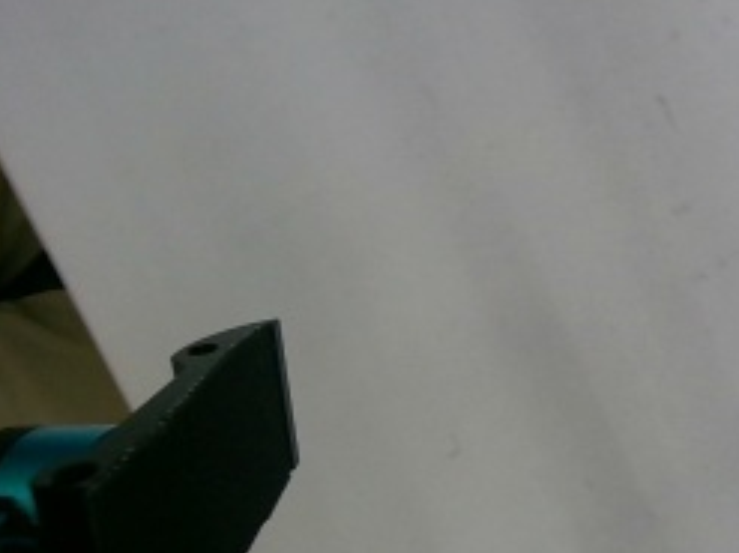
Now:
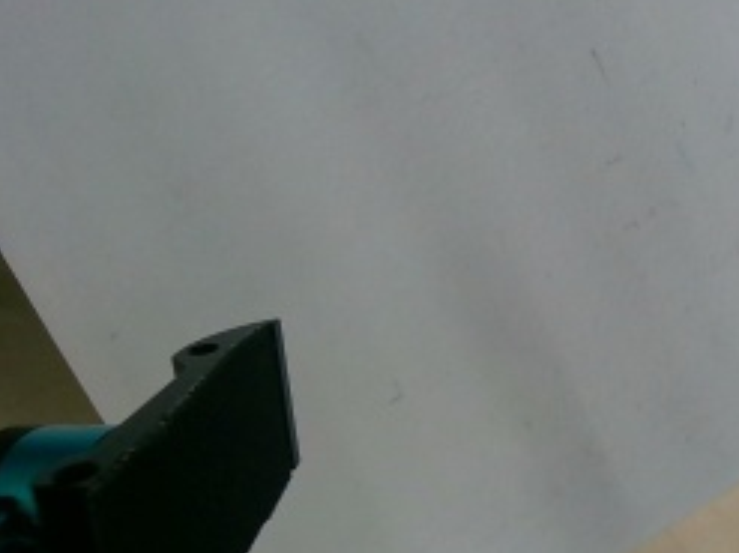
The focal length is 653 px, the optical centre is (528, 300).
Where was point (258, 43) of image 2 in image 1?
[325, 92]
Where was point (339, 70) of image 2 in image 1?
[404, 118]
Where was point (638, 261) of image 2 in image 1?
[706, 314]
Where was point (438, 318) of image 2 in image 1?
[498, 370]
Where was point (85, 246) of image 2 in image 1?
[152, 293]
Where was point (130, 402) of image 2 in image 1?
hidden
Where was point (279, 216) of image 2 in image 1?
[341, 265]
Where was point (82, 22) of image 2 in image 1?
[158, 74]
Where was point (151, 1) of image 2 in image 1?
[223, 53]
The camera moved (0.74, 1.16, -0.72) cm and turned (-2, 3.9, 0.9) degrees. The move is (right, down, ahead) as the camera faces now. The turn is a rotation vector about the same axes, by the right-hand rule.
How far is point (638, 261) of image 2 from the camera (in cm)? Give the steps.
Match in image 1: (706, 314)
Lens distortion: small
With the camera's turn undone = (706, 314) rotated by (2, -3.9, -0.9) degrees = (659, 289)
Shift in y = 289 - 261 = 28 px
Pixels from centre = 289 - 300 = -11 px
Depth = (focal length · move down - pixels from centre · move ahead) / shift = (653 · 1.16 - (-11) · (-0.72)) / 28 = (757.48 - 7.92) / 28 = 749.56 / 28 = 26.8 cm
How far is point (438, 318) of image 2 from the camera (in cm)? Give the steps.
Match in image 1: (498, 370)
Lens distortion: small
With the camera's turn undone = (498, 370) rotated by (2, -3.9, -0.9) degrees = (454, 348)
Shift in y = 348 - 318 = 30 px
Pixels from centre = 348 - 300 = 48 px
Depth = (focal length · move down - pixels from centre · move ahead) / shift = (653 · 1.16 - 48 · (-0.72)) / 30 = (757.48 - (-34.56)) / 30 = 792.04 / 30 = 26.4 cm
